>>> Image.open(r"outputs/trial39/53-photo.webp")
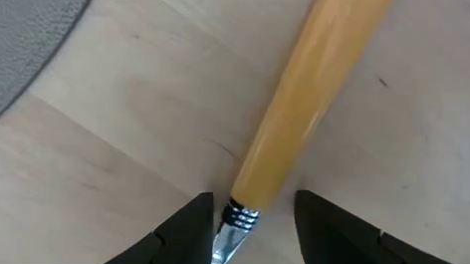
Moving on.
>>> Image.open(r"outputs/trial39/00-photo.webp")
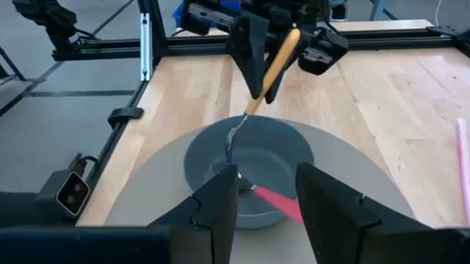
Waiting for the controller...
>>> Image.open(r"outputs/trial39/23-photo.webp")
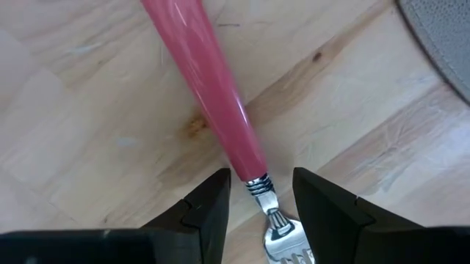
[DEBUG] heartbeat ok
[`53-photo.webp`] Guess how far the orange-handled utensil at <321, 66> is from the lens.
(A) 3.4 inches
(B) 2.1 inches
(A)
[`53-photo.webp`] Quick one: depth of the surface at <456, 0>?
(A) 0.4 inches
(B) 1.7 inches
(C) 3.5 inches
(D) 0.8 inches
(C)
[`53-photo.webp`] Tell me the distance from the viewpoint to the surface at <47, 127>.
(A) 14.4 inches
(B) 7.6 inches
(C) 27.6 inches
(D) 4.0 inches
(D)
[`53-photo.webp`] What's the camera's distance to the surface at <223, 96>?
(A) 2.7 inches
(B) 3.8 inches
(B)
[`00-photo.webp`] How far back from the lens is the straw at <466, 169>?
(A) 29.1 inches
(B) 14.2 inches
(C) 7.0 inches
(B)
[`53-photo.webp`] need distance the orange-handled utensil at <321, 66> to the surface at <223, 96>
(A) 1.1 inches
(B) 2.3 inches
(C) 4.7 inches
(A)
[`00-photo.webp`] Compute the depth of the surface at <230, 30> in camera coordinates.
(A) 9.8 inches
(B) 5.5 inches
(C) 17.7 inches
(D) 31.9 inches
(A)
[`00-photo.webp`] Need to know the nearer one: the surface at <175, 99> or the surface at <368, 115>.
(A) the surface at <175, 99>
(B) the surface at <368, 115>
(B)
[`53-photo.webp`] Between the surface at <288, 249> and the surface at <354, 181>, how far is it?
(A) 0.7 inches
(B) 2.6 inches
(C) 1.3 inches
(C)
